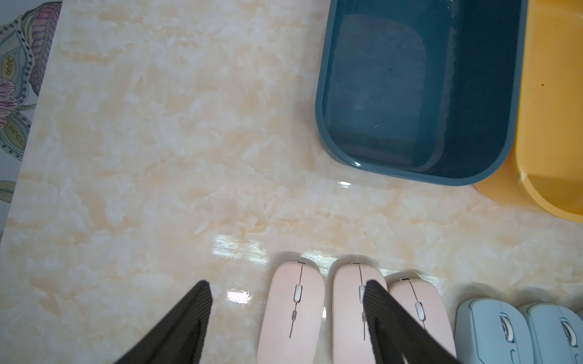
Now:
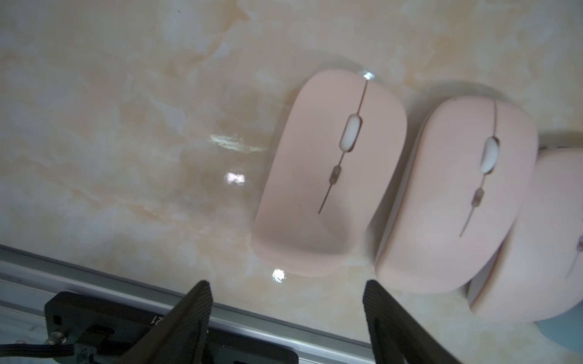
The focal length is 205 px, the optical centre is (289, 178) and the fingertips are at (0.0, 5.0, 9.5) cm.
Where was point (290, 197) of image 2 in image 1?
[275, 330]
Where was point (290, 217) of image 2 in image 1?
[276, 342]
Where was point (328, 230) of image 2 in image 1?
[296, 347]
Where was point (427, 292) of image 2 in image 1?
out of view
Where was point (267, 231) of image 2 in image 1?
[264, 353]
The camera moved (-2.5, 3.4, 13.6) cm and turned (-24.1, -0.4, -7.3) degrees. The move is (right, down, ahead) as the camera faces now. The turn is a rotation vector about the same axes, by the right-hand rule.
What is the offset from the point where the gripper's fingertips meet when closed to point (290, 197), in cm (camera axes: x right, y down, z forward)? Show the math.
Same point in image 1: (275, 330)
Lens distortion: small, but non-square pixels can throw off triangulation
Depth by eye ≈ 10.0 cm
Right of the camera = (x − centre x) × depth / focal length = (290 − 289) × 10.0 / 205 = 0.0 cm
Down from the camera = (y − centre y) × depth / focal length = (197 − 178) × 10.0 / 205 = 0.9 cm
From the fingertips = (right, down, depth) − fingertips = (0.0, 0.9, 10.0) − (0.0, 5.0, 9.5) = (0.0, -4.1, 0.5) cm
Is that point where the fingertips would close? no
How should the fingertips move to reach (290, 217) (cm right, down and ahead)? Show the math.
Same point in image 1: (276, 342)
Lens distortion: small
With the camera's turn undone = (276, 342) rotated by (24.1, 0.4, 7.3) degrees = (268, 229)
Shift in x = 268 − 290 = -22 px
Pixels from centre = 268 − 289 = -21 px
Depth = (focal length × move right − pixels from centre × move ahead) / shift = (205 × (-2.5) − (-21) × 13.6) / (-22) = (-512.5 − (-285.6)) / (-22) = -226.9 / (-22) = 10.3 cm
Right of the camera = (x − centre x) × depth / focal length = (290 − 289) × 10.3 / 205 = 0.1 cm
Down from the camera = (y − centre y) × depth / focal length = (217 − 178) × 10.3 / 205 = 2.0 cm
From the fingertips = (right, down, depth) − fingertips = (0.1, 2.0, 10.3) − (0.0, 5.0, 9.5) = (0.1, -3.0, 0.8) cm
Is that point where the fingertips would close? no
